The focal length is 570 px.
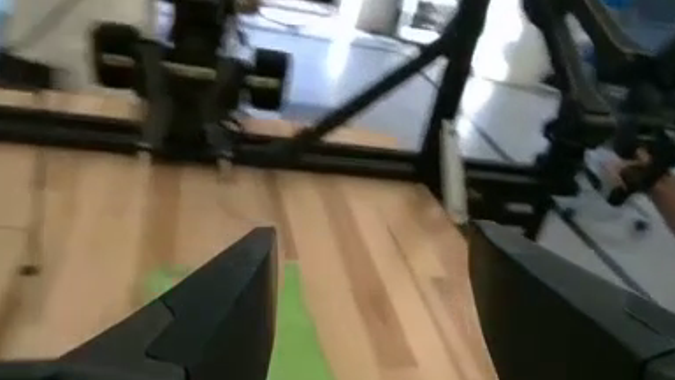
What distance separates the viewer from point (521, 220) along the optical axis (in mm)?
953

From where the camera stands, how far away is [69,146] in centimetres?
74.9

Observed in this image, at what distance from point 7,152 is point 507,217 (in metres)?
0.743

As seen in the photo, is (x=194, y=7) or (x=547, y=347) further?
(x=194, y=7)

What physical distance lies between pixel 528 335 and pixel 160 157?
752mm

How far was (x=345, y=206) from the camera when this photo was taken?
2.570 ft

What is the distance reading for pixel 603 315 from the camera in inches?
2.79

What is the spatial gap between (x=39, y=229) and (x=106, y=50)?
20.6cm

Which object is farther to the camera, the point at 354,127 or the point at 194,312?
the point at 354,127

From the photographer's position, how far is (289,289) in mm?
571

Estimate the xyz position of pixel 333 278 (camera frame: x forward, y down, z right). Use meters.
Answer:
(0.631, 0.096, -0.006)

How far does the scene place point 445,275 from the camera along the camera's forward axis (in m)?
0.691

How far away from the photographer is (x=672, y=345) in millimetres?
64

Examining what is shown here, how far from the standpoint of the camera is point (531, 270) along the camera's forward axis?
8.6 centimetres

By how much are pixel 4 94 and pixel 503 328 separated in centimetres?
89.8

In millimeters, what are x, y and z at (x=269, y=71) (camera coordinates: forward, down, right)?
(553, -117, -67)

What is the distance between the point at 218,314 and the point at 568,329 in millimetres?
44

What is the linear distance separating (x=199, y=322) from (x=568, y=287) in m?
0.049

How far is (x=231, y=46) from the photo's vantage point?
55.8cm

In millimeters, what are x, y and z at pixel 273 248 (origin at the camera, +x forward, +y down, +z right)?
(101, 10, -11)

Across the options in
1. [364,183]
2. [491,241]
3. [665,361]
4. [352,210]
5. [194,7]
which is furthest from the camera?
[364,183]

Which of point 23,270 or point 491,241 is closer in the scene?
point 491,241

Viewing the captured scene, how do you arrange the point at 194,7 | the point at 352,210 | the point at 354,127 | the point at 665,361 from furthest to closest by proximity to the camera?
the point at 354,127 → the point at 352,210 → the point at 194,7 → the point at 665,361
